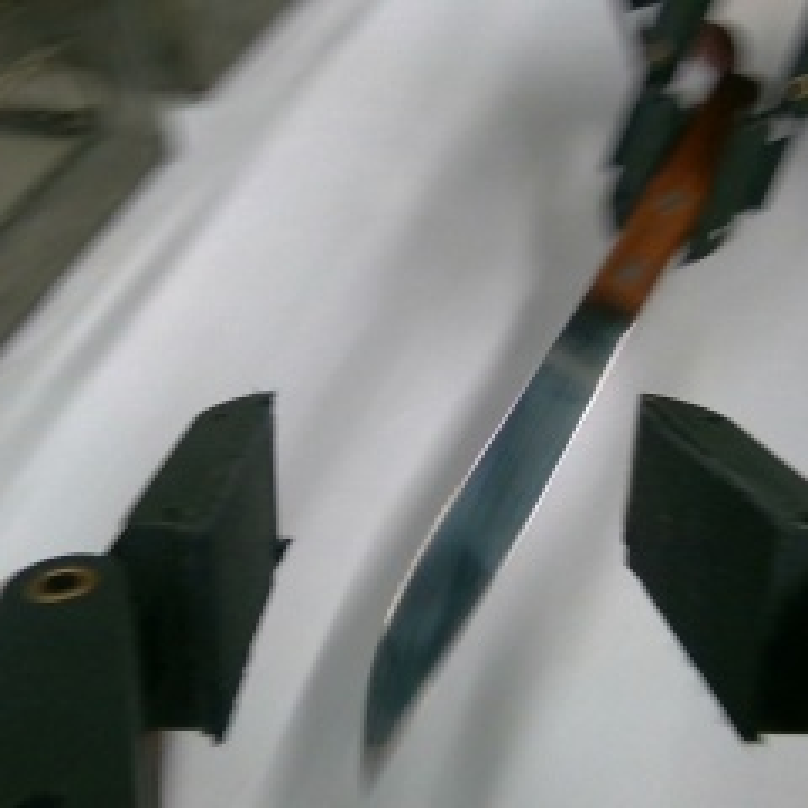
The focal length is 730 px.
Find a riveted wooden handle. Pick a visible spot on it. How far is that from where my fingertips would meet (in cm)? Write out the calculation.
Where the fingertips would meet: at (453, 452), depth ≈ 11.4 cm
Riveted wooden handle: at (671, 207), depth ≈ 18.4 cm
Ahead = object depth − fingertip depth = 18.4 − 11.4 = 7.0 cm
Right of the fingertips ≈ 6.1 cm
Down from the fingertips ≈ -5.7 cm
Straight-line distance = √(ahead² + right² + down²) = √(7.0² + 6.1² + (-5.7)²) = 10.9 cm
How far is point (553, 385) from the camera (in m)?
0.171
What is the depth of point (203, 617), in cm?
7.1
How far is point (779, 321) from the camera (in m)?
0.228
